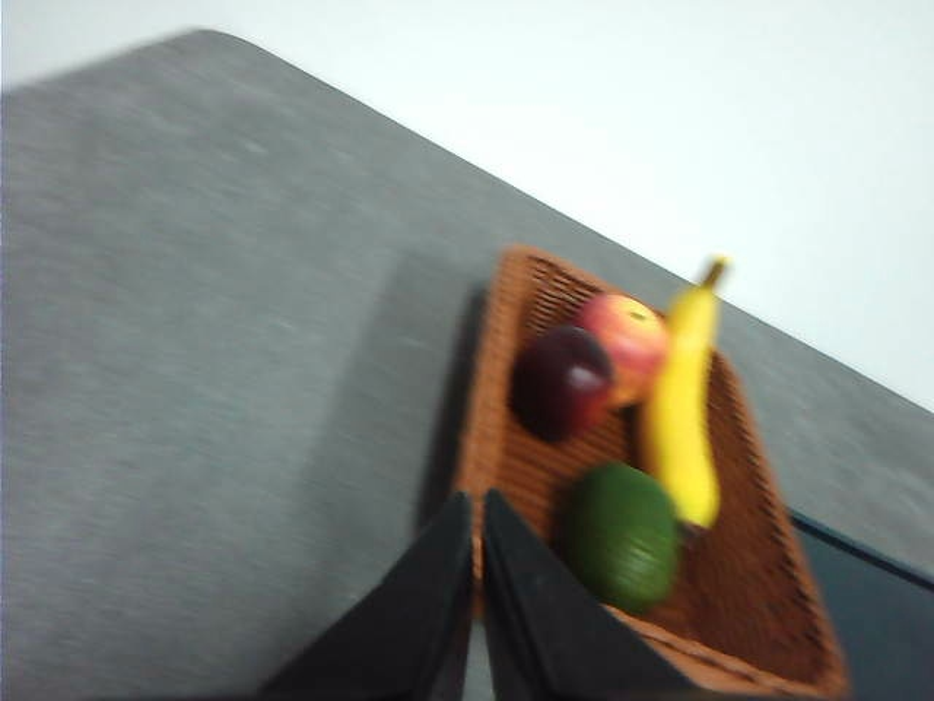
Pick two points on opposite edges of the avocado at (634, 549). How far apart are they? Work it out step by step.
Actual size ≈ 6.4 cm
Edges: (577, 482), (669, 590)
Size in pixels = √((669 - 577)² + (590 - 482)²) = 142 px
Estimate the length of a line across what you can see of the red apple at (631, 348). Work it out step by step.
Actual size ≈ 6.6 cm
Edges: (609, 296), (648, 388)
Size in pixels = √((648 - 609)² + (388 - 296)²) = 100 px
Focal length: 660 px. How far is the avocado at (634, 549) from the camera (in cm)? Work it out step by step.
Distance = focal length × actual size / size in pixels = 660 × 6.4 / 142 = 29.7 cm
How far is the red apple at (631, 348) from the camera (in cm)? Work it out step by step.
Distance = focal length × actual size / size in pixels = 660 × 6.6 / 100 = 43.6 cm
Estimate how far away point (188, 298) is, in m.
0.353
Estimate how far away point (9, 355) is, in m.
0.277
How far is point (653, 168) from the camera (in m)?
0.688
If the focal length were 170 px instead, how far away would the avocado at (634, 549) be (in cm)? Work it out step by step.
Distance = focal length × actual size / size in pixels = 170 × 6.4 / 142 = 7.7 cm
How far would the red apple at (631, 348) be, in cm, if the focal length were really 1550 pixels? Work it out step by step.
Distance = focal length × actual size / size in pixels = 1550 × 6.6 / 100 = 102.3 cm
